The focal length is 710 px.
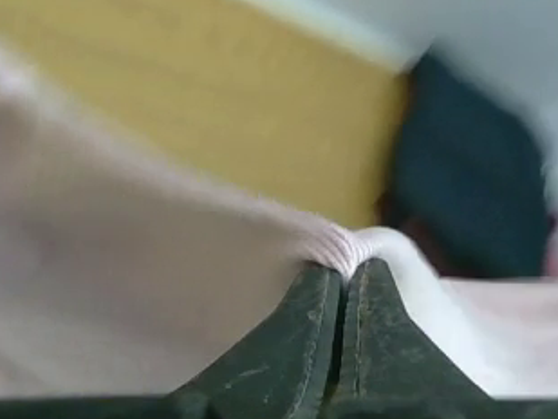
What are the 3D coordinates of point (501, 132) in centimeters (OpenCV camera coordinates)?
(28.4, -9.8, 87.6)

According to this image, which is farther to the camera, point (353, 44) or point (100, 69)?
point (353, 44)

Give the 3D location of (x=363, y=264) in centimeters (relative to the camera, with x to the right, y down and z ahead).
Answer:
(1.6, 1.0, 13.3)

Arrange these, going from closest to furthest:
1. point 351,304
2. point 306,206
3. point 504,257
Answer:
point 351,304
point 306,206
point 504,257

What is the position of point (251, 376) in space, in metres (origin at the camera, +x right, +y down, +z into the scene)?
(-0.003, 0.020, 0.085)

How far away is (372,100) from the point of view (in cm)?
83.8

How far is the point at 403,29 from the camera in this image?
78.3 cm

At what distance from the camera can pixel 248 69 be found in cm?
72.1

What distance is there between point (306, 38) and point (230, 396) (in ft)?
2.41

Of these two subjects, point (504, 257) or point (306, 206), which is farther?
point (504, 257)

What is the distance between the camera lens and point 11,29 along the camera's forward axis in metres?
0.57

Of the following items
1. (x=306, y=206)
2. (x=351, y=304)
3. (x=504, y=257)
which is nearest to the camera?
(x=351, y=304)

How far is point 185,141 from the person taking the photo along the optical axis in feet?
2.08

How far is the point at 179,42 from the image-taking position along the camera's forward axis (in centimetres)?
67.8

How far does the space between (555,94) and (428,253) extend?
1.165 feet

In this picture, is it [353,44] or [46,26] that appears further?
[353,44]

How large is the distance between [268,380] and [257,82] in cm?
65.7

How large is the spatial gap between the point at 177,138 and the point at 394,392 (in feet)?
1.87

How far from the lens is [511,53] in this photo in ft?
2.71

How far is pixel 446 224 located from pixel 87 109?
37.9 cm

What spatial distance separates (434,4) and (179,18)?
270 mm

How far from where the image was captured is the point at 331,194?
0.73 meters

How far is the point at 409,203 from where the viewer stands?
0.72 meters
